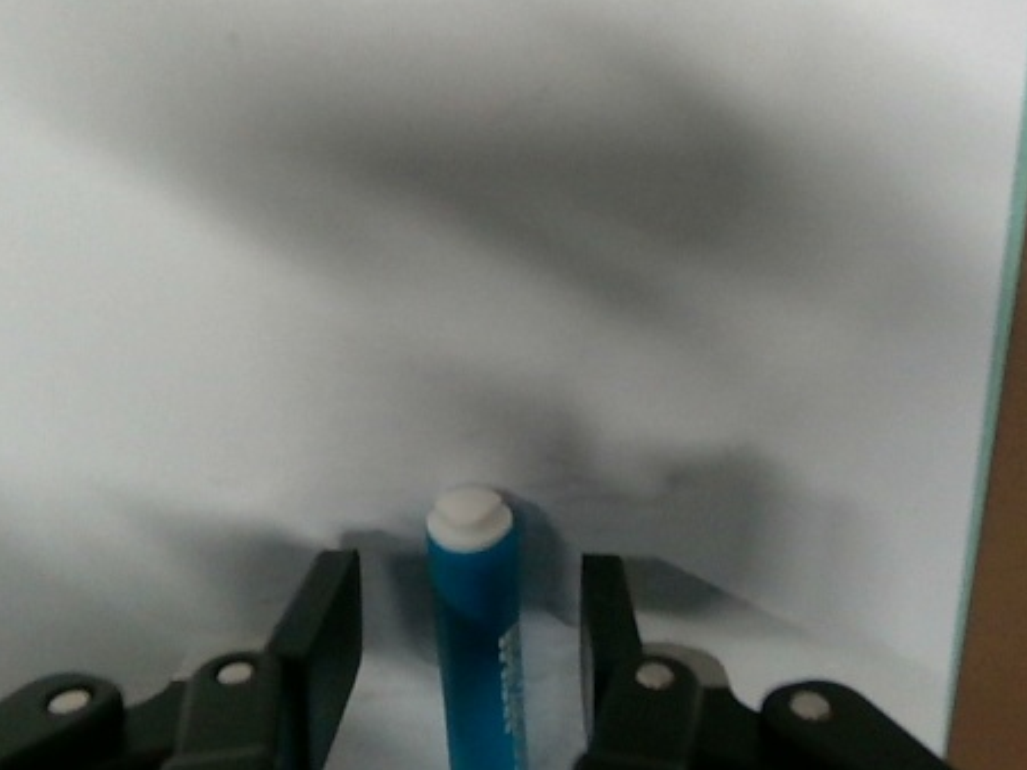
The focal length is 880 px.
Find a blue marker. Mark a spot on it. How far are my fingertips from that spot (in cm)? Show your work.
Where the fingertips would meet: pixel (475, 607), depth ≈ 16.4 cm
Blue marker: pixel (477, 650), depth ≈ 15.4 cm
Ahead = object depth − fingertip depth = 15.4 − 16.4 = -1.0 cm
Right of the fingertips ≈ 0.1 cm
Down from the fingertips ≈ 0.4 cm
Total distance = √(ahead² + right² + down²) = √((-1.0)² + 0.1² + 0.4²) = 1.1 cm
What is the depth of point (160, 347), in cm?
15.9
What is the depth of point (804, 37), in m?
0.137
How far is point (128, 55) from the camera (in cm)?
14.4
